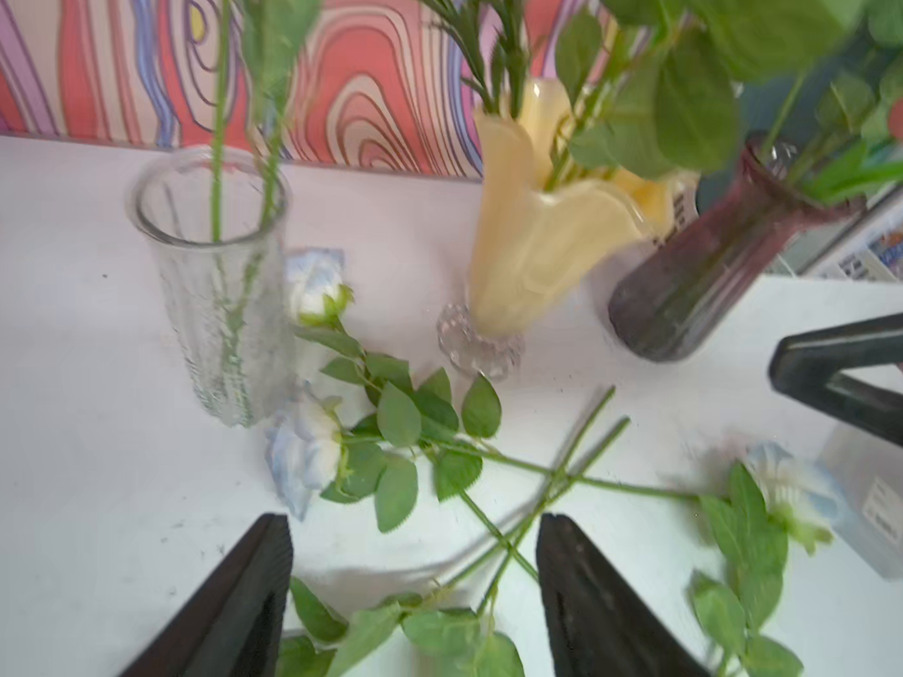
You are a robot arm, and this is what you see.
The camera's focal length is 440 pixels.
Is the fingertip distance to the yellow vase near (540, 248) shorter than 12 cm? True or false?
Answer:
False
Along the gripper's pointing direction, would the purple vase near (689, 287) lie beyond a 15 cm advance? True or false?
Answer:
True
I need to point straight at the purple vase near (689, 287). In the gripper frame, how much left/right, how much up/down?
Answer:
Right 10.8 in, then down 4.0 in
